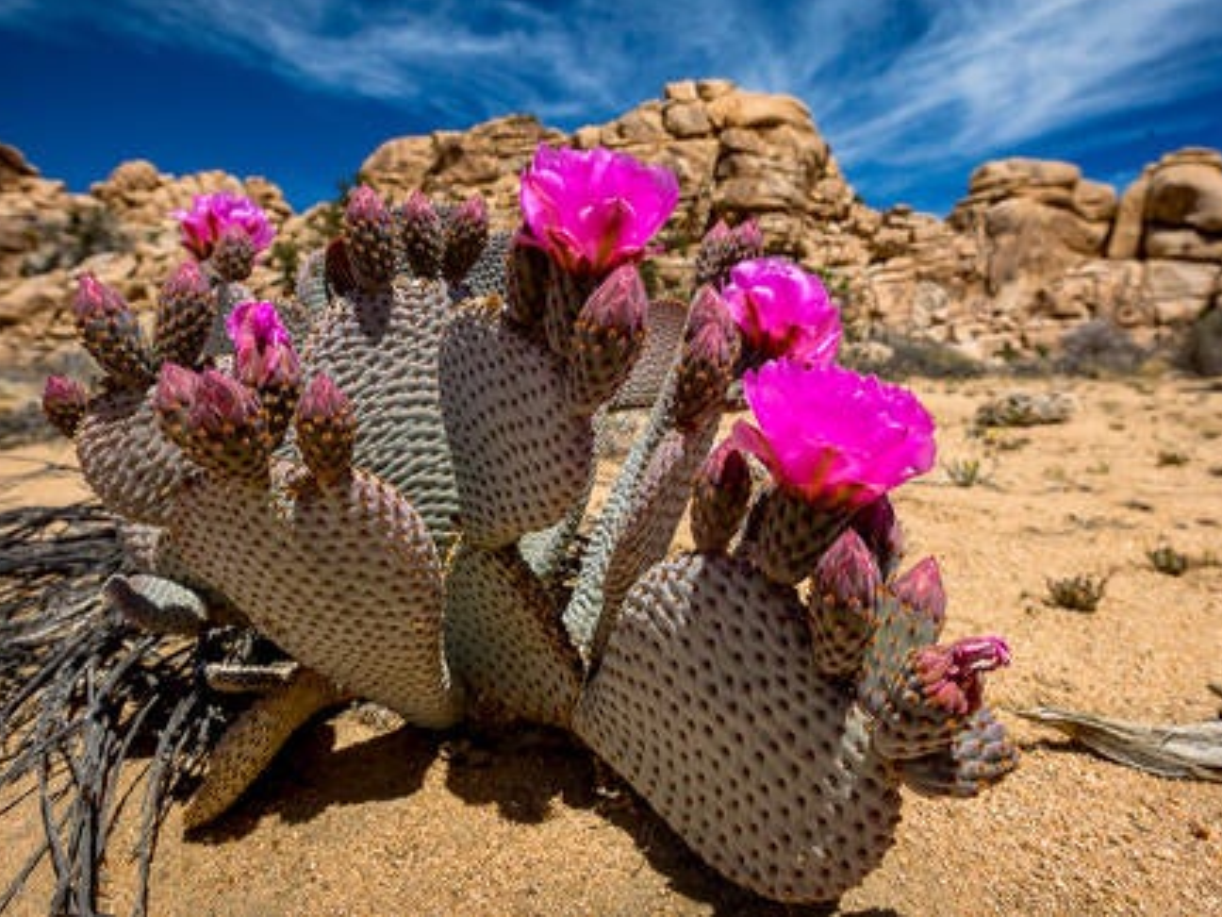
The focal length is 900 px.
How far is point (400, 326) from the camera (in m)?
0.498
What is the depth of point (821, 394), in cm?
34.4
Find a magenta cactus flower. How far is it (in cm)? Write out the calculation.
Location: (835, 434)
Endpoints: (748, 403), (932, 459)
Size in pixels = sqrt((932 - 748)^2 + (459 - 403)^2) = 192 px
Real size ≈ 7.4 cm
Distance from the camera = focal length * real size / size in pixels = 900 * 7.4 / 192 = 34.7 cm
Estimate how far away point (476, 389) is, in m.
0.470
